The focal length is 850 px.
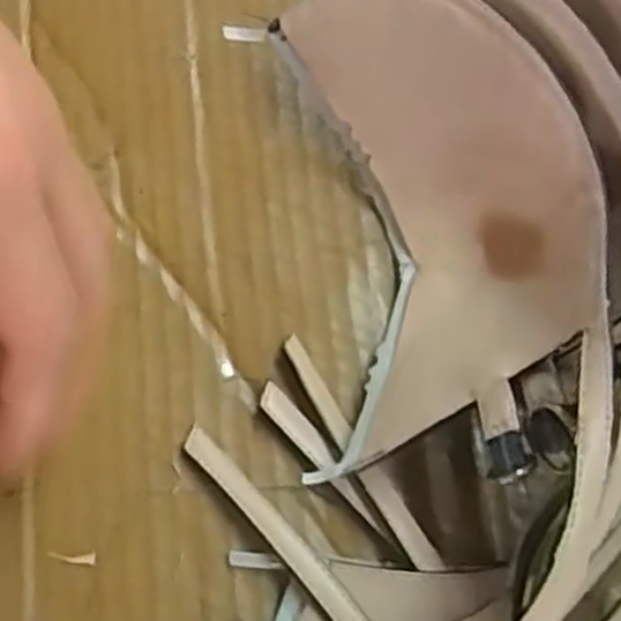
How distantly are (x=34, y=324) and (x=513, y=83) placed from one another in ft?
0.504

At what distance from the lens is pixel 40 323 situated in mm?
180

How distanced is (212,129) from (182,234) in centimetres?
4.2

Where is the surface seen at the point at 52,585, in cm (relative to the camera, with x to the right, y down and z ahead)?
(-7.6, 8.1, 25.0)

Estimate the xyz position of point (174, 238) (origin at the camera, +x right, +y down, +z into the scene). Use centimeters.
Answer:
(-4.7, -2.5, 29.1)

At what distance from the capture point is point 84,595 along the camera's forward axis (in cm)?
25.0

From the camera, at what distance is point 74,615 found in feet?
0.814

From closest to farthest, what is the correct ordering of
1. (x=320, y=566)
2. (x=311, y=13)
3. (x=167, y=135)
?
(x=320, y=566) < (x=311, y=13) < (x=167, y=135)

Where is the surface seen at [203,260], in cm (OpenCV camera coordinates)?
(-3.7, -1.7, 28.9)

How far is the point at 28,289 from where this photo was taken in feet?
0.575

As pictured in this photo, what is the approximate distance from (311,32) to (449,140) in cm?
5.8

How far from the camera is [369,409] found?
10.34 inches

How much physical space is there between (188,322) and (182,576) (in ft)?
0.264

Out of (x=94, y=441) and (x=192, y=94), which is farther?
(x=192, y=94)

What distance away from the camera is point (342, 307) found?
0.284 meters

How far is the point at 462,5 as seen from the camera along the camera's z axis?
24.9 cm

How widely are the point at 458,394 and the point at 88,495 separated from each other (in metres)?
0.116

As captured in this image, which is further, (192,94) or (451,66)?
(192,94)

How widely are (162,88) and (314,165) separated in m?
0.064

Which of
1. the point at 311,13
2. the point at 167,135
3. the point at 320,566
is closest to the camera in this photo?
the point at 320,566

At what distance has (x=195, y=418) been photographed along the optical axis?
10.67 inches

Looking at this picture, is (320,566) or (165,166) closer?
(320,566)

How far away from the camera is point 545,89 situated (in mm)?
242
